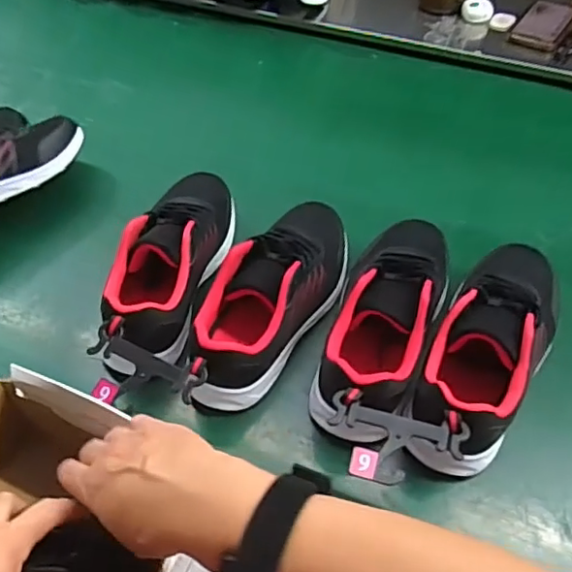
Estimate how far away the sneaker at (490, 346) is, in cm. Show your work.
Edges: (539, 250), (426, 468)
True size across the view ≈ 22.4 cm
Size in pixels = √((539 − 426)² + (468 − 250)²) = 246 px
Focal length ≈ 590 px
Depth = focal length × true size ÷ size in pixels = 590 × 22.4 ÷ 246 = 53.7 cm
